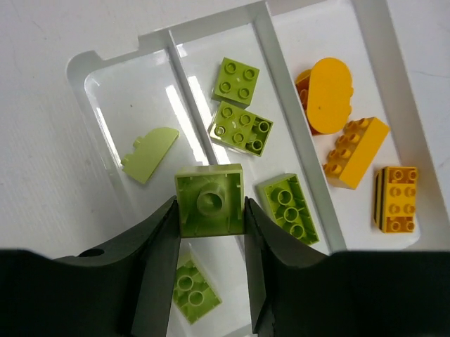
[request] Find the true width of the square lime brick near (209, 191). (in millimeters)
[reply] I'd put it at 32 mm.
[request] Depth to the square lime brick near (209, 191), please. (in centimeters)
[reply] It's 12.8 cm away.
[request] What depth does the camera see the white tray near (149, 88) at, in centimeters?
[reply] I'd estimate 23.1 cm.
